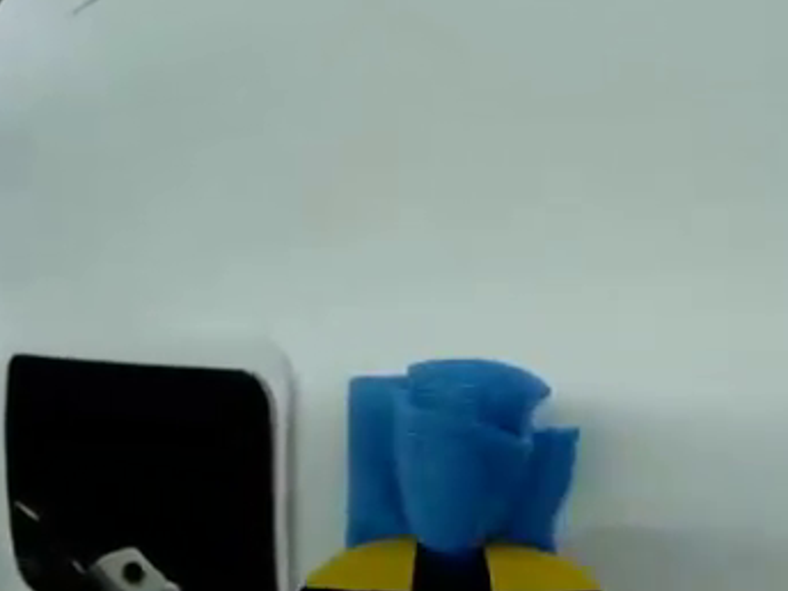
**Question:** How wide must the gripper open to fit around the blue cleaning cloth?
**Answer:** 5.6 centimetres

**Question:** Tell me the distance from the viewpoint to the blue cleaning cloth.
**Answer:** 10.1 centimetres

